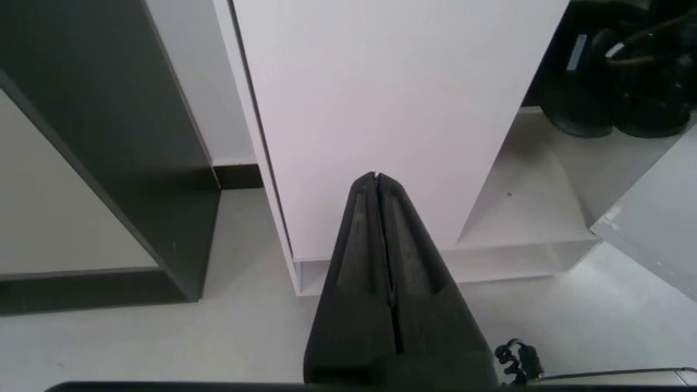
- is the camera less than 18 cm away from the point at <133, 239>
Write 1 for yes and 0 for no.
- 0
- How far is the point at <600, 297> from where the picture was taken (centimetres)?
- 57.1 cm
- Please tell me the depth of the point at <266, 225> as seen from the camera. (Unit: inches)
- 25.3 in
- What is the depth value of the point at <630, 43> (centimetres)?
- 36.3 cm
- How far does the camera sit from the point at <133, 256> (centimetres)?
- 42.8 cm
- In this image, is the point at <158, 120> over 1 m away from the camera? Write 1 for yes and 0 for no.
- 0
